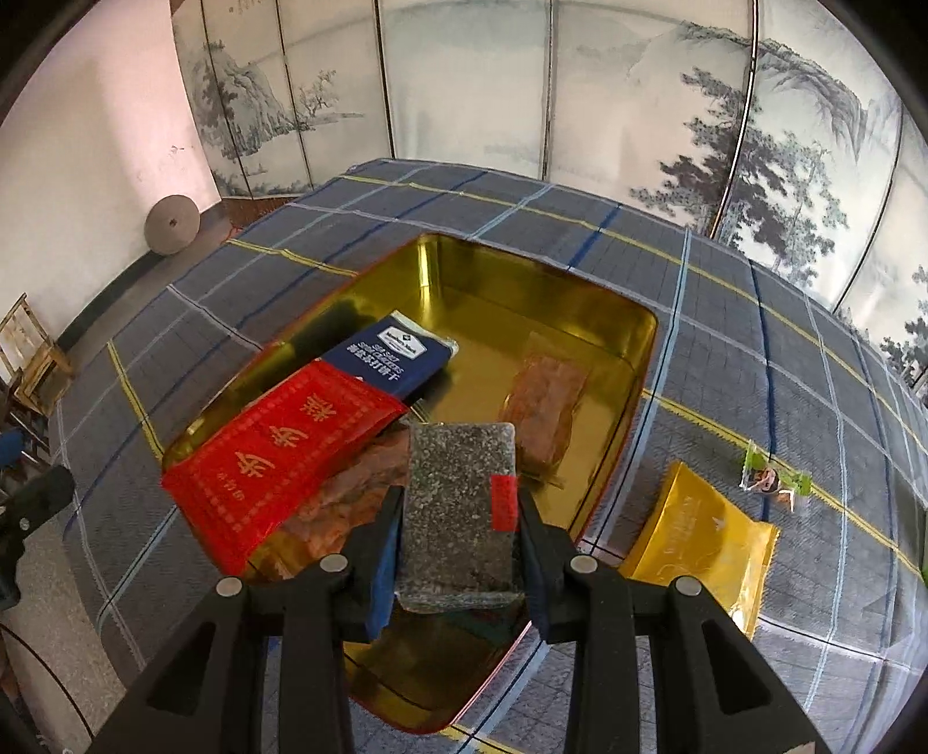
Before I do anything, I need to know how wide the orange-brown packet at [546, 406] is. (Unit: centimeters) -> about 3.7 centimeters
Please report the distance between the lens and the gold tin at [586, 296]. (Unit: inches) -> about 8.1 inches
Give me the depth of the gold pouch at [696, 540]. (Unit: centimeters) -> about 13.7 centimeters
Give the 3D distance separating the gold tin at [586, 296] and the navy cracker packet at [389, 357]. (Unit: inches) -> about 5.0 inches
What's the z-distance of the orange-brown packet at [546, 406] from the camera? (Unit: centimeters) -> about 17.9 centimeters
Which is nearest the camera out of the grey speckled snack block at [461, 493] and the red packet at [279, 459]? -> the grey speckled snack block
